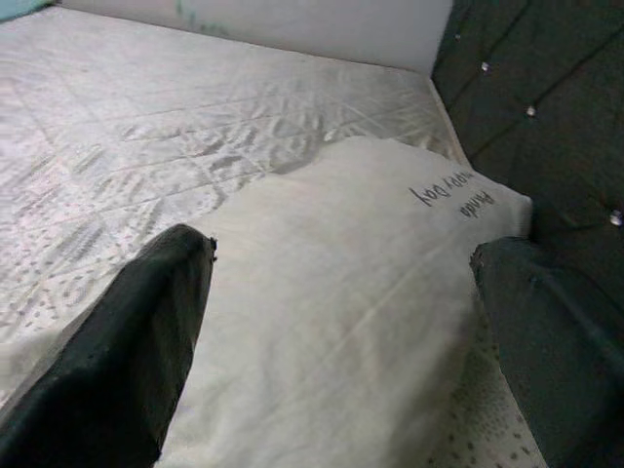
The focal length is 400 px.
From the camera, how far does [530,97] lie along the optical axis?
638mm

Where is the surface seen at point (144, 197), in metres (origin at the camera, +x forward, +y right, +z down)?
(0.606, -0.259, -0.050)

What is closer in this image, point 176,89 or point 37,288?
point 37,288

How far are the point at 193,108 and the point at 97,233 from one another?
409 millimetres

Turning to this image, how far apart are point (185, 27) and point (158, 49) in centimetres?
21.6

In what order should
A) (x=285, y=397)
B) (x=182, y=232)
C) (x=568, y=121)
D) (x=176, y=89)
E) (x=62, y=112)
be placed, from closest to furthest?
(x=182, y=232), (x=285, y=397), (x=568, y=121), (x=62, y=112), (x=176, y=89)

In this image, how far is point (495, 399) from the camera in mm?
432

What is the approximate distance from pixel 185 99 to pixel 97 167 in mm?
300

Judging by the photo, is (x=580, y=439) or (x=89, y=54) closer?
(x=580, y=439)

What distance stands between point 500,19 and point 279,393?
836mm

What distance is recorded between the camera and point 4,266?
18.59 inches

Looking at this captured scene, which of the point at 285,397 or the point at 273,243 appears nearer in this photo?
the point at 285,397

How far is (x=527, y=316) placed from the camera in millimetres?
79

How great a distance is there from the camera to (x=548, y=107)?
59.0cm

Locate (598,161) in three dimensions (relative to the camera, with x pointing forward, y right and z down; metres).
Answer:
(0.477, 0.339, -0.083)

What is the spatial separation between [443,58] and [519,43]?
1.413 ft

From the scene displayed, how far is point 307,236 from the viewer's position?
1.163ft

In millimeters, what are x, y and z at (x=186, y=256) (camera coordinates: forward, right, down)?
(80, -26, 5)

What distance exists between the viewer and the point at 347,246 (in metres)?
0.351

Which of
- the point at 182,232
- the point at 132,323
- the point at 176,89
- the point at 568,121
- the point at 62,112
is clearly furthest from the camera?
the point at 176,89

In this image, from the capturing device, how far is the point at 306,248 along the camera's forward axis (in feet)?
1.129

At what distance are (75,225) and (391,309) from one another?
451 millimetres

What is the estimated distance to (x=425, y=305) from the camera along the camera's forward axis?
0.338 metres
